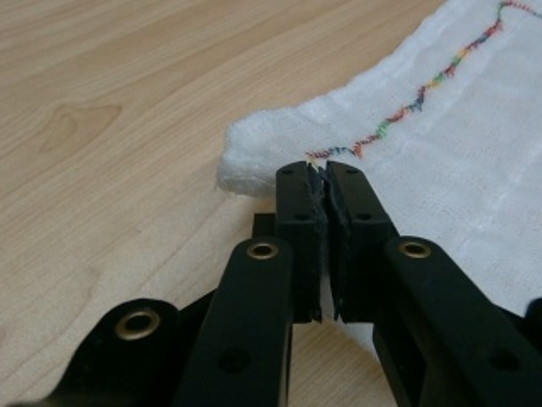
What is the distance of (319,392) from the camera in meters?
0.120

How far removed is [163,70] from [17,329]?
0.126m

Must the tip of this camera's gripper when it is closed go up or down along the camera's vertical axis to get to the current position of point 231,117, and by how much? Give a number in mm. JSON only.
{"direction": "up", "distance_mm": 35}

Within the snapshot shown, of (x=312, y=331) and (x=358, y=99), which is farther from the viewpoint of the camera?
(x=358, y=99)

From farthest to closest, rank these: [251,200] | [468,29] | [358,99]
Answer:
[468,29] > [358,99] > [251,200]

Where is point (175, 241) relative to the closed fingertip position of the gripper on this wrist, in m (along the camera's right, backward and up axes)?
(-0.047, -0.035, -0.019)

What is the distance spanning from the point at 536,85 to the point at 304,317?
197mm

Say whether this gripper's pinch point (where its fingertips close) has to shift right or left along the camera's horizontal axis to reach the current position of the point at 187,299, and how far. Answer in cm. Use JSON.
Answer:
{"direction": "left", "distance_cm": 4.0}

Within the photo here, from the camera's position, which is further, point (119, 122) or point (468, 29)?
point (468, 29)

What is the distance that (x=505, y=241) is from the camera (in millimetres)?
148

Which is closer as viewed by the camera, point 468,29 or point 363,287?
point 363,287

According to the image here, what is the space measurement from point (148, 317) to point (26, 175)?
121 mm

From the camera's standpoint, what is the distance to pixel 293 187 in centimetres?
9.7

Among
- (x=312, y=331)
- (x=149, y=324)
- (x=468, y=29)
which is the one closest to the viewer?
(x=149, y=324)

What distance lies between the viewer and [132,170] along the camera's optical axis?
15.6cm

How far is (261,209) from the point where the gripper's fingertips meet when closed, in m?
0.045

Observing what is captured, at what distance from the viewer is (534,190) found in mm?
160

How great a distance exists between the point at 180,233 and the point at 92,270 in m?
0.033

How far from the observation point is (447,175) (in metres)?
0.162

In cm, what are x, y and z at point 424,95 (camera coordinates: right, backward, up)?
(7.9, -18.5, 5.5)

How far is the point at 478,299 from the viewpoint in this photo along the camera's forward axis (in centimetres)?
6.0

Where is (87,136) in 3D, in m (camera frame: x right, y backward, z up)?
(-0.079, -0.163, 0.029)

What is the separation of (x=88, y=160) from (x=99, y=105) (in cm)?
3.0

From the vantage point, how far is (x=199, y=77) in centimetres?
18.3

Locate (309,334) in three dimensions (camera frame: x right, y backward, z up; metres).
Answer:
(0.013, -0.128, -0.046)

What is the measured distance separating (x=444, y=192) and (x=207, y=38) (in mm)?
143

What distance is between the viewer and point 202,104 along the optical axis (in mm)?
175
